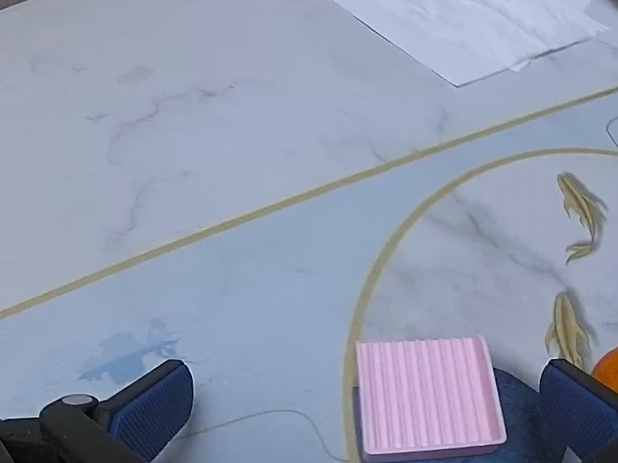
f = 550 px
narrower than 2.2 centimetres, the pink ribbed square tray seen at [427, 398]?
no
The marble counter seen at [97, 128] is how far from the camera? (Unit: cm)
about 24.8 centimetres
